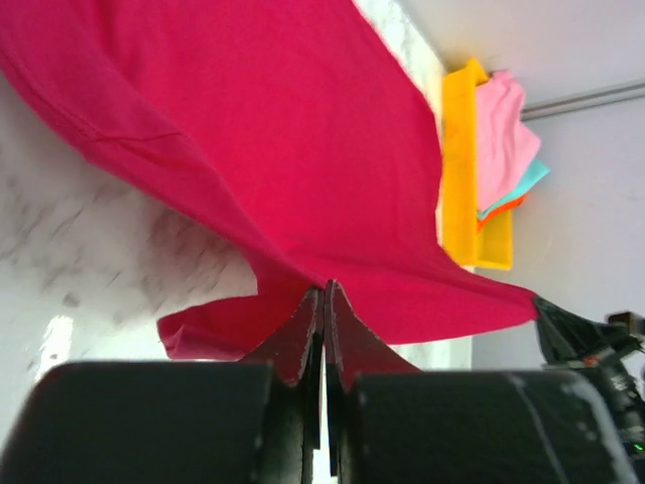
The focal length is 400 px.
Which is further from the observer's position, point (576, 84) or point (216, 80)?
point (576, 84)

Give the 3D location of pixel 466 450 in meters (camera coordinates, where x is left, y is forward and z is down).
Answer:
(-0.010, 0.029, 0.016)

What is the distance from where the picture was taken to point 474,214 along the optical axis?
664 mm

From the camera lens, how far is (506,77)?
76.9 centimetres

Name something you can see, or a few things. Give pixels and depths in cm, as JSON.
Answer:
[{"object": "cloth", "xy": [282, 132], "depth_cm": 39.2}, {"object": "tray", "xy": [460, 171], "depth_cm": 69.0}]

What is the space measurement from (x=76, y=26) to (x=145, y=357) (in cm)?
21.7

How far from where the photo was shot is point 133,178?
9.59 inches

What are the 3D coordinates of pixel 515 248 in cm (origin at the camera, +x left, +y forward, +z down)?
(-40.9, 85.9, 1.1)

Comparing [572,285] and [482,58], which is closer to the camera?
[482,58]

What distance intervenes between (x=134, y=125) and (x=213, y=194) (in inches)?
2.44

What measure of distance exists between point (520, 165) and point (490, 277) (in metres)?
0.250

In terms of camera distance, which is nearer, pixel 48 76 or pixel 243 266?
pixel 48 76

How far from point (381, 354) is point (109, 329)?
0.240 metres

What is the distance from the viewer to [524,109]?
88.2 centimetres

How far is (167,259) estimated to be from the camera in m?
0.295

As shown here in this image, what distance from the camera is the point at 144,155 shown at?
243 millimetres

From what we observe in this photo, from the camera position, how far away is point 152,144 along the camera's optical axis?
0.245 m

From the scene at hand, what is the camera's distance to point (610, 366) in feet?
1.527
